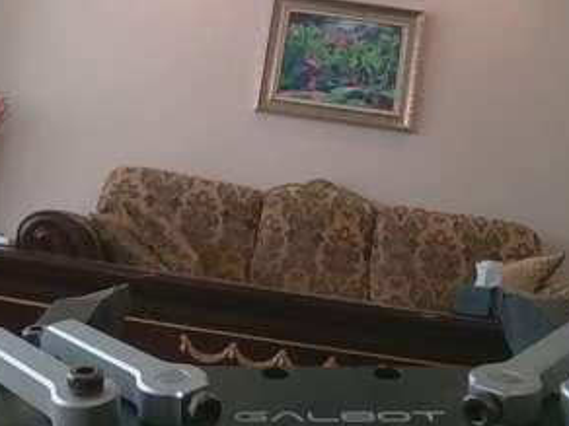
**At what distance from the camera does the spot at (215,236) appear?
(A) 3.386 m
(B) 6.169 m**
A

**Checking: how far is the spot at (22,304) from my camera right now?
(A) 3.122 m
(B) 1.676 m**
B

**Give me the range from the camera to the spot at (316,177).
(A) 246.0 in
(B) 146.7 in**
B

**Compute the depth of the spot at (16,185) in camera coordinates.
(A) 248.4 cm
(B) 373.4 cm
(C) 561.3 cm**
B

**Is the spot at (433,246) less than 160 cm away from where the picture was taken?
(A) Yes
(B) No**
B

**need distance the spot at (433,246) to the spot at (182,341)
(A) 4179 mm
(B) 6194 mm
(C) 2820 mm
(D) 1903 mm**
D

